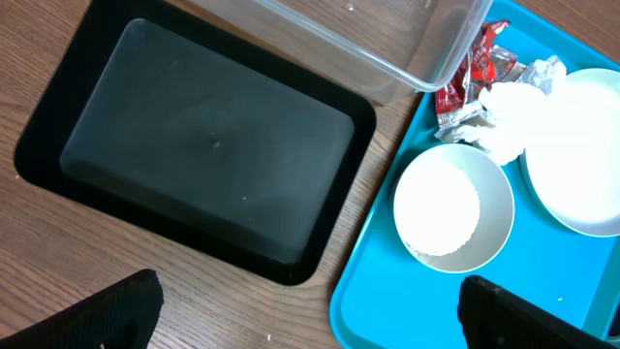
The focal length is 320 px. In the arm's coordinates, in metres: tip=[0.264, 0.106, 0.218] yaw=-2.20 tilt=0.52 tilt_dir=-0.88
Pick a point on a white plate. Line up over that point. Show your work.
White plate: pixel (572, 160)
Spot straight below the gripper: (278, 219)
Gap right in the image: about 0.335 m
Gap up in the image: about 0.066 m
Image right, in the arm's axes = (cos(yaw), sin(yaw)) = (cos(-2.20), sin(-2.20)) = (-0.589, -0.808)
Image up, in the arm's axes = (-sin(yaw), cos(yaw)) = (0.808, -0.589)
Move = gap right * image right + gap up * image up = 0.335 * (-0.589, -0.808) + 0.066 * (0.808, -0.589) = (-0.144, -0.310) m
Target = tip + move = (0.264, 0.106) + (-0.144, -0.310) = (0.120, -0.204) m
Length of the move = sqrt((-0.144)^2 + (-0.310)^2) = 0.342 m
Lined up to begin with (within 0.02 m)? 0.342 >= 0.02, so no
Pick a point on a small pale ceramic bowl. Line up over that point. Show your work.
Small pale ceramic bowl: pixel (459, 155)
Spot straight below the gripper: (278, 219)
Gap right in the image: about 0.176 m
Gap up in the image: about 0.065 m
Image right, in the arm's axes = (cos(yaw), sin(yaw)) = (cos(-2.20), sin(-2.20)) = (-0.589, -0.808)
Image up, in the arm's axes = (-sin(yaw), cos(yaw)) = (0.808, -0.589)
Move = gap right * image right + gap up * image up = 0.176 * (-0.589, -0.808) + 0.065 * (0.808, -0.589) = (-0.051, -0.180) m
Target = tip + move = (0.264, 0.106) + (-0.051, -0.180) = (0.213, -0.074) m
Length of the move = sqrt((-0.051)^2 + (-0.180)^2) = 0.187 m
Lined up to begin with (within 0.02 m)? 0.187 >= 0.02, so no
